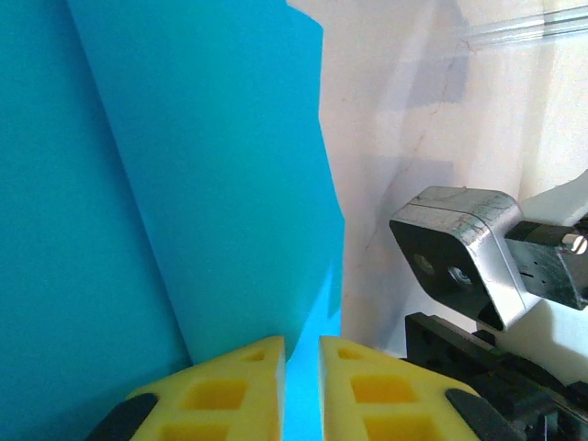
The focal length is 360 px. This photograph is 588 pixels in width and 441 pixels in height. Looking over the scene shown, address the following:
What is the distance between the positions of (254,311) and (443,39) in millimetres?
181

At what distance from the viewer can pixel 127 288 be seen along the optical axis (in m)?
0.062

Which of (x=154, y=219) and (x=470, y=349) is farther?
(x=470, y=349)

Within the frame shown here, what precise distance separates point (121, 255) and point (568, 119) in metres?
0.756

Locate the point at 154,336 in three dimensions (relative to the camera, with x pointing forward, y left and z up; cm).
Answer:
(6.7, 2.6, -2.2)

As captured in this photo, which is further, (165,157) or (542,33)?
(542,33)

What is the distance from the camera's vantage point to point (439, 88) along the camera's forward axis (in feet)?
0.642

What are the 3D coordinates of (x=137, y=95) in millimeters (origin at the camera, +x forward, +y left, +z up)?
(61, 27, 21)

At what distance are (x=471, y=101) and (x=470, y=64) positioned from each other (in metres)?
0.027

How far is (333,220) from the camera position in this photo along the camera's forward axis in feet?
0.349

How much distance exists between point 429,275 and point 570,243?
5.4 cm

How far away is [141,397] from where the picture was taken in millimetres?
62

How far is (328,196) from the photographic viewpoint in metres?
0.103

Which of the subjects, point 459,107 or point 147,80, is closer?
point 147,80

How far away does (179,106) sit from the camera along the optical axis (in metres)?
0.067

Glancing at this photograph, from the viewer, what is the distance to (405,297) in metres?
0.194

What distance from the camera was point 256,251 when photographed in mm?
85

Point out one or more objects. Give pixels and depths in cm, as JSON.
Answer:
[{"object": "sheet", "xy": [202, 184], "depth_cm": 7.3}]
